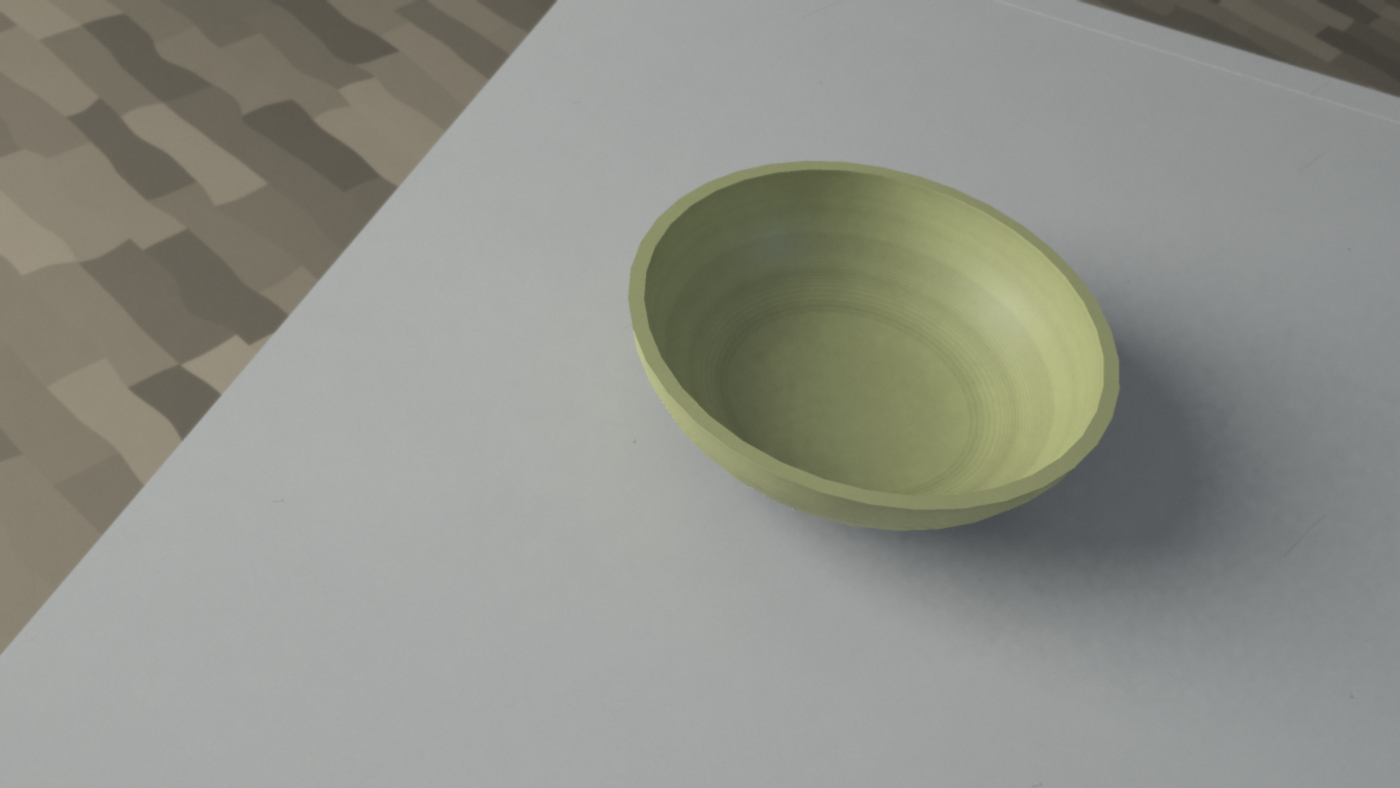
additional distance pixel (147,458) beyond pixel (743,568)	0.628 m.
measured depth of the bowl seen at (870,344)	0.293 m.
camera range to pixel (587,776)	0.220 m.
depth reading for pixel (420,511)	0.251 m.
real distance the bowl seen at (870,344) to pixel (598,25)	0.133 m.
